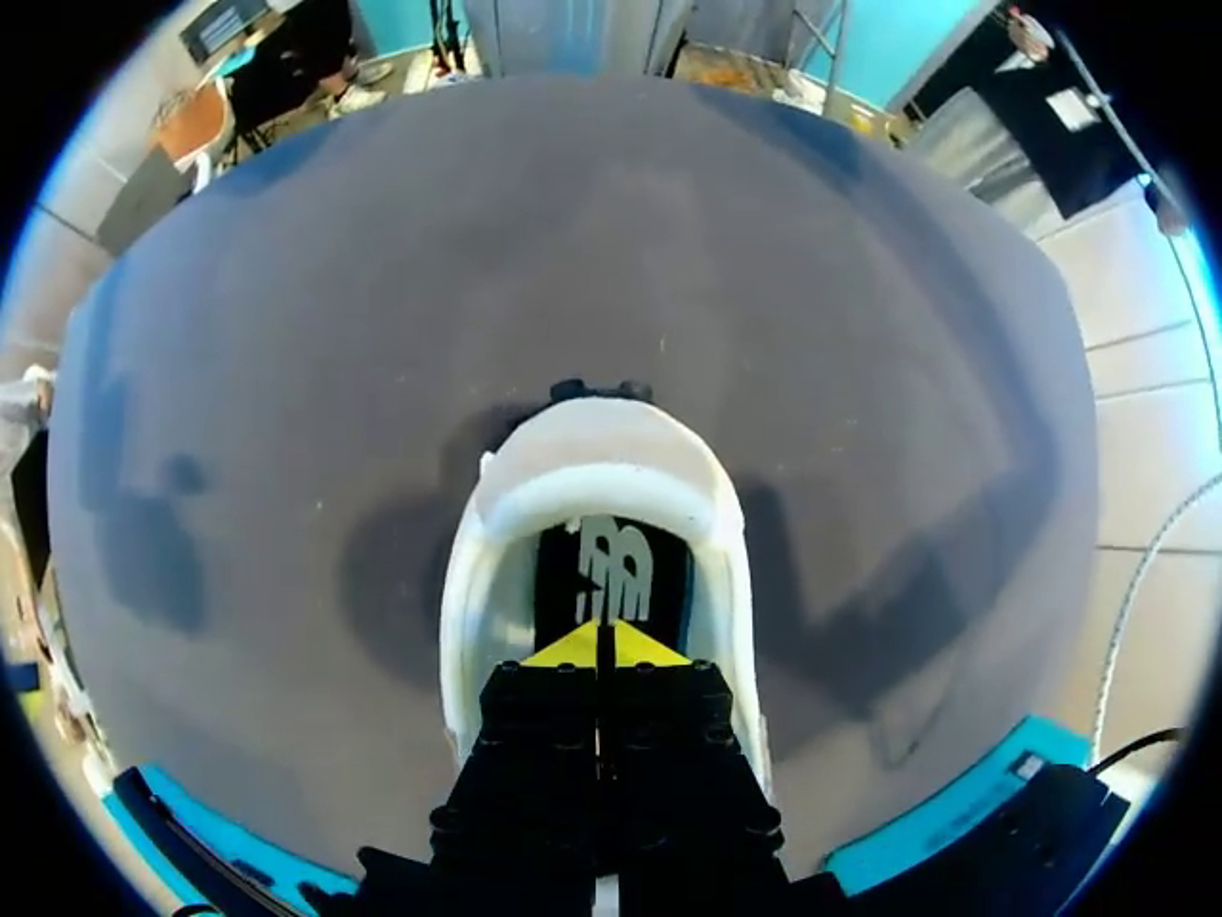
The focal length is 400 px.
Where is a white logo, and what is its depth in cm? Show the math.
Location: (617, 558)
Edge pixels: (580, 568), (652, 572)
Span in pixels = √((652 − 580)² + (572 − 568)²) = 72 px
True span ≈ 2.5 cm
Distance = focal length × true span ÷ span in pixels = 400 × 2.5 ÷ 72 = 13.9 cm
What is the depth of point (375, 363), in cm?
17.5
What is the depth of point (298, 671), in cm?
16.1
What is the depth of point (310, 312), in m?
0.172
